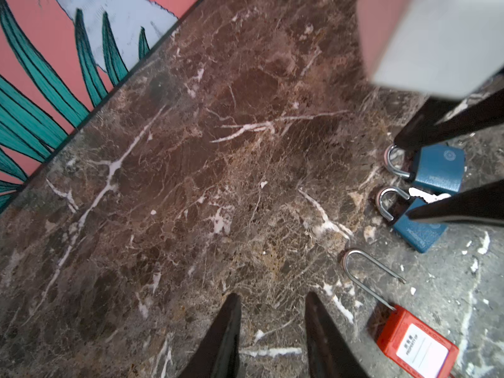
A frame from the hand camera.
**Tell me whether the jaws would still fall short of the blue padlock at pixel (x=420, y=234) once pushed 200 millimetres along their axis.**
no

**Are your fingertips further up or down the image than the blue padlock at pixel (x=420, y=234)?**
down

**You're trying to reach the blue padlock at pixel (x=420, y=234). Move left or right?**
right

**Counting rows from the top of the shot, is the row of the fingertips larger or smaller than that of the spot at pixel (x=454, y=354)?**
smaller

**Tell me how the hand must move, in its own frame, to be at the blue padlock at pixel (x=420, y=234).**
right: 142 millimetres, down: 41 millimetres, forward: 93 millimetres

